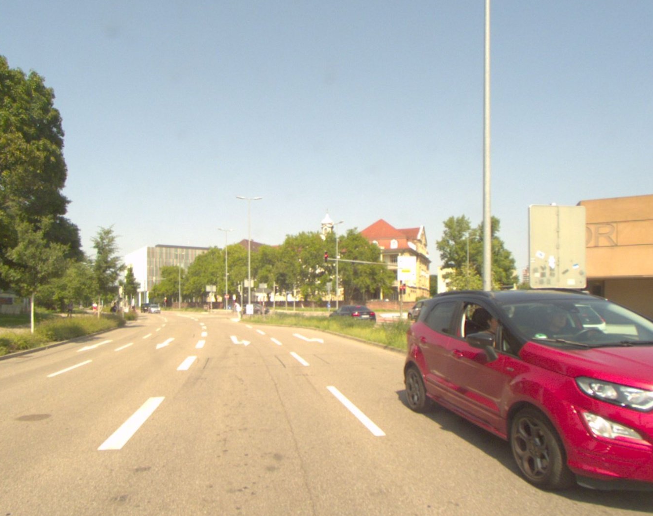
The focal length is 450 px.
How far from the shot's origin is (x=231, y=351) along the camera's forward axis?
15.3m

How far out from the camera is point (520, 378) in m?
3.93

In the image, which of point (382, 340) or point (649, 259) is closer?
point (382, 340)

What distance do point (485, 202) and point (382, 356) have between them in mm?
4918

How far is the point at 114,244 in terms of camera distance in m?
28.5

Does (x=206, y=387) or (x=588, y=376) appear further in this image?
(x=206, y=387)

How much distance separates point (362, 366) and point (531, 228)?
186 inches

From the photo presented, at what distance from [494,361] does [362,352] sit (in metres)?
9.96

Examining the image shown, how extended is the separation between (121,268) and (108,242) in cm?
193

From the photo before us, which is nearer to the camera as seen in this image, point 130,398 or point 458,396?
point 458,396

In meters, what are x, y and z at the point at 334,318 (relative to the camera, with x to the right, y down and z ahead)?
(0.25, 3.54, 25.75)

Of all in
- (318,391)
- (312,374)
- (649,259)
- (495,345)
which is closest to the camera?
(495,345)

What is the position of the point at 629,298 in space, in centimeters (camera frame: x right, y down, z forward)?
(1915, 285, 3201)

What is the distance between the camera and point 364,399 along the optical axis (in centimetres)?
741

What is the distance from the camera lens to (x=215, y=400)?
24.2 feet

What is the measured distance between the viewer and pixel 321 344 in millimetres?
16944

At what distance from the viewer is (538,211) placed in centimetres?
940

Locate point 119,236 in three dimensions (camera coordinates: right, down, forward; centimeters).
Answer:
(-1403, -141, 2848)

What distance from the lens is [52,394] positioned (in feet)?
25.7

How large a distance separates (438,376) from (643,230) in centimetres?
2915

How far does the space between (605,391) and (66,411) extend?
23.4ft

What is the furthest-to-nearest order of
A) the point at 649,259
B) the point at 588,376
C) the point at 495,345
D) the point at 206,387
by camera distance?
the point at 649,259
the point at 206,387
the point at 495,345
the point at 588,376

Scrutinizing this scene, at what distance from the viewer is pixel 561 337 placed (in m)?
5.65
